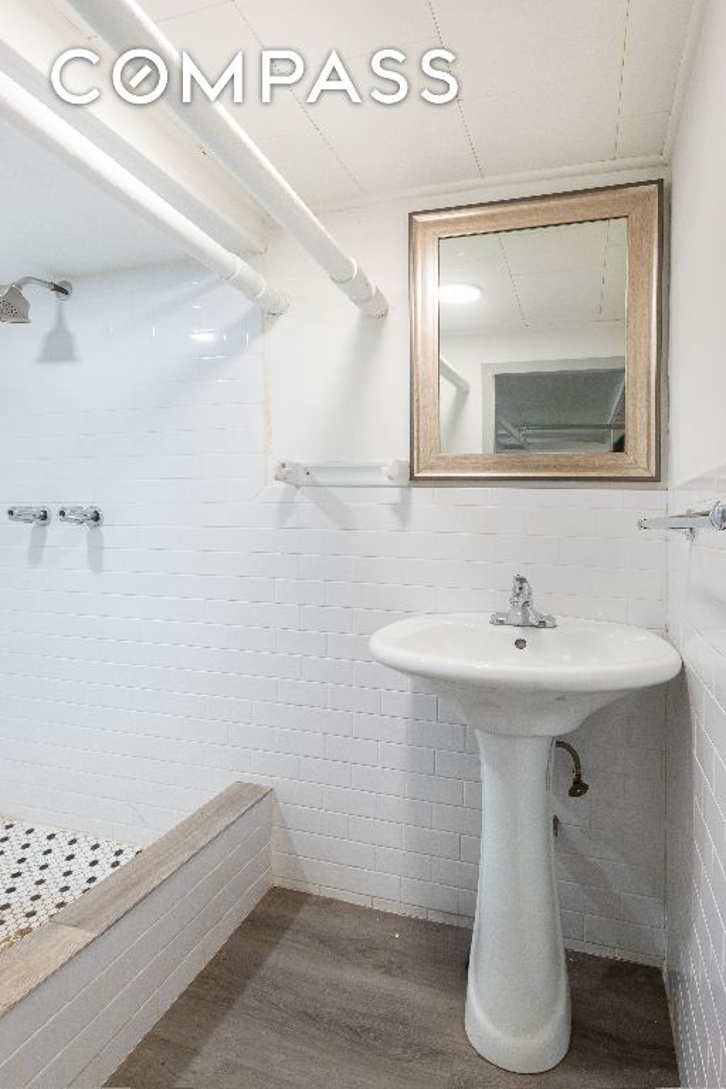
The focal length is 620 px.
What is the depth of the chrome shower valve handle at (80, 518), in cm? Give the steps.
Opposite edges: (57, 516), (102, 517)
Physical size: about 16.2 cm
Size in the image = sqrt((102 - 57)^2 + (517 - 516)^2) = 45 px
Depth = focal length * physical size / size in the image = 620 * 16.2 / 45 = 223.2 cm
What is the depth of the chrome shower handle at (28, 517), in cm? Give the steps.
Opposite edges: (6, 514), (50, 516)
Physical size: about 16.5 cm
Size in the image = sqrt((50 - 6)^2 + (516 - 514)^2) = 44 px
Depth = focal length * physical size / size in the image = 620 * 16.5 / 44 = 232.5 cm
